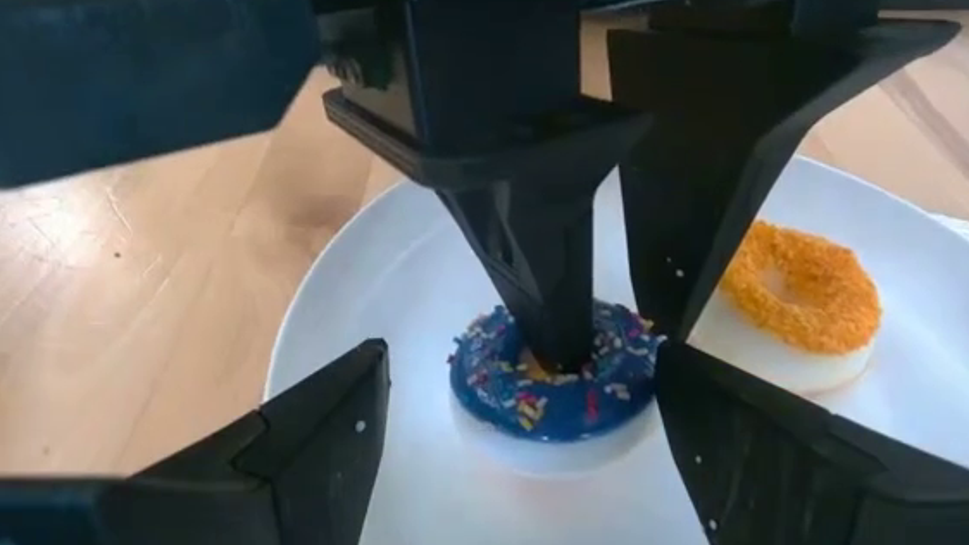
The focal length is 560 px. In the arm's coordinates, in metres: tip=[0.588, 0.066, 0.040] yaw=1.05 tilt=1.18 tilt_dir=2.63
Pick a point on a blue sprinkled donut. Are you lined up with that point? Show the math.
Blue sprinkled donut: at (499, 397)
Where the gripper would land if lowered straight down: (517, 379)
Error right in the image: about -0.004 m
Error up in the image: about 0.000 m
Image right, in the arm's axes = (cos(yaw), sin(yaw)) = (cos(1.05), sin(1.05)) = (0.498, 0.867)
Image up, in the arm's axes = (-sin(yaw), cos(yaw)) = (-0.867, 0.498)
Move = error right * image right + error up * image up = -0.004 * (0.498, 0.867) + 0.000 * (-0.867, 0.498) = (-0.002, -0.003) m
Goal = tip + move = (0.588, 0.066) + (-0.002, -0.003) = (0.586, 0.063) m
Distance to move = sqrt((-0.002)^2 + (-0.003)^2) = 0.004 m
Lined up (within 0.02 m)? 0.004 < 0.02, so yes
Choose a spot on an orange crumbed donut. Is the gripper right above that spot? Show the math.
Orange crumbed donut: at (800, 294)
Where the gripper would land if lowered straight down: (517, 379)
Error right in the image: about 0.075 m
Error up in the image: about 0.035 m
Image right, in the arm's axes = (cos(yaw), sin(yaw)) = (cos(1.05), sin(1.05)) = (0.498, 0.867)
Image up, in the arm's axes = (-sin(yaw), cos(yaw)) = (-0.867, 0.498)
Move = error right * image right + error up * image up = 0.075 * (0.498, 0.867) + 0.035 * (-0.867, 0.498) = (0.007, 0.082) m
Goal = tip + move = (0.588, 0.066) + (0.007, 0.082) = (0.595, 0.148) m
Distance to move = sqrt(0.007^2 + 0.082^2) = 0.082 m
Lined up (within 0.02 m)? 0.082 >= 0.02, so no
